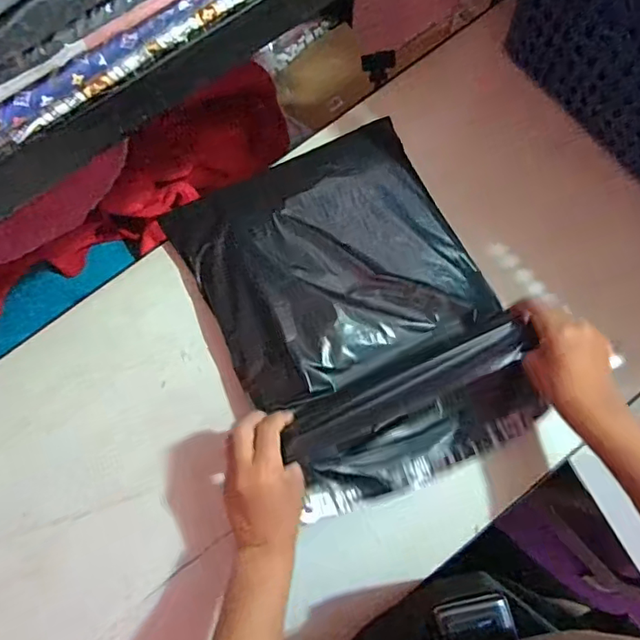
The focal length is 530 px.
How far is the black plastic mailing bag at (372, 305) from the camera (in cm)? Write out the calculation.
Edge pixels: (278, 164), (431, 481)
Actual size: about 35.8 cm
Apparent size = sqrt((431 - 278)^2 + (481 - 164)^2) = 352 px
Depth = focal length * actual size / apparent size = 530 * 35.8 / 352 = 53.9 cm
